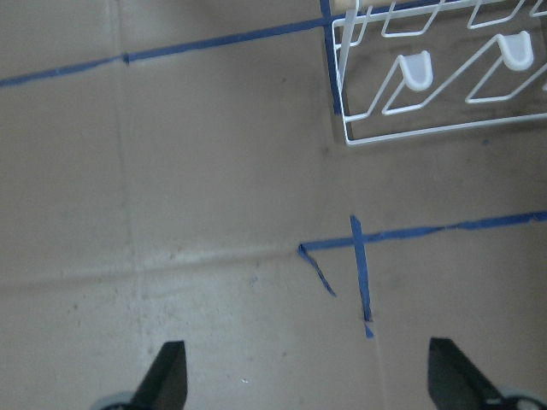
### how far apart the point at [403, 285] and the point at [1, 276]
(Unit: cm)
~46.6 cm.

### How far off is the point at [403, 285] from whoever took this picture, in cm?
~41.7 cm.

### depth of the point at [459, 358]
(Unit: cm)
~12.7 cm.

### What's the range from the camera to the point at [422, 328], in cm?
~41.3 cm.

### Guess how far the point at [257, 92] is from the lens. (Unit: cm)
~44.6 cm.

